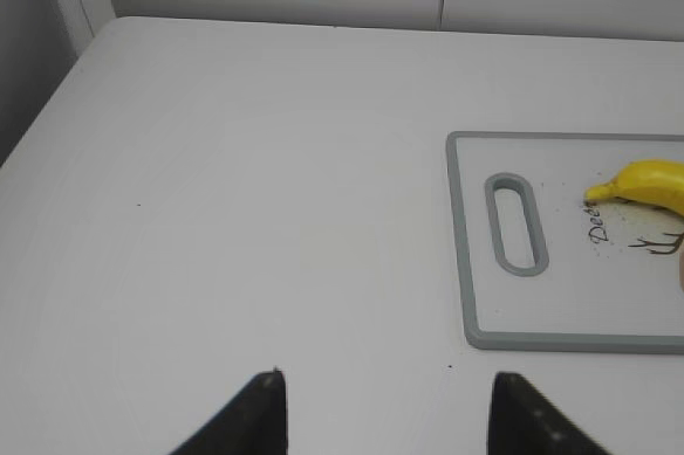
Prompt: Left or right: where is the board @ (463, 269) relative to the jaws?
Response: right

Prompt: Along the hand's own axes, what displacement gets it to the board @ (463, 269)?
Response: right: 2.3 inches; down: 3.2 inches; forward: 11.7 inches

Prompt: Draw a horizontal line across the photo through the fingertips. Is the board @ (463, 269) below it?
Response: no

